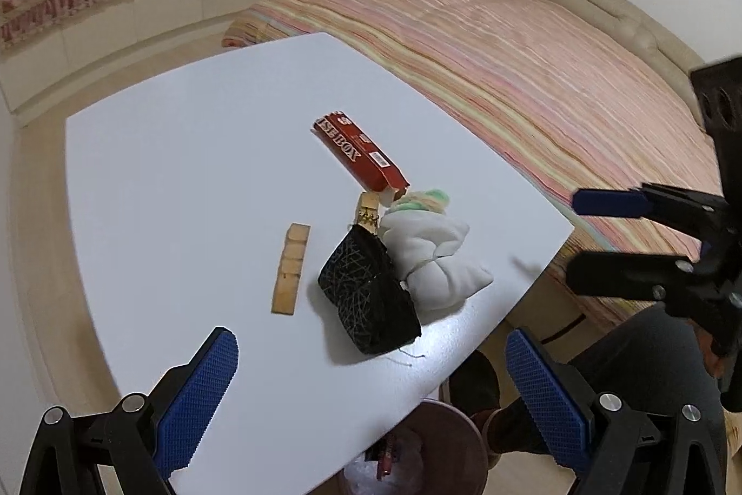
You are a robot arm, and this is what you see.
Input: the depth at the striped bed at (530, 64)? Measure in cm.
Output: 68.4 cm
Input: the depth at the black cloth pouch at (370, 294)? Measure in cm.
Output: 15.2 cm
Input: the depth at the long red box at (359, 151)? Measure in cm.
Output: 23.4 cm
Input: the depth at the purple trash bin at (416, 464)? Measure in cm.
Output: 50.1 cm
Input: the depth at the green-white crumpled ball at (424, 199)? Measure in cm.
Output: 21.0 cm
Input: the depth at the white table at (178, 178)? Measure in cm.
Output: 20.5 cm
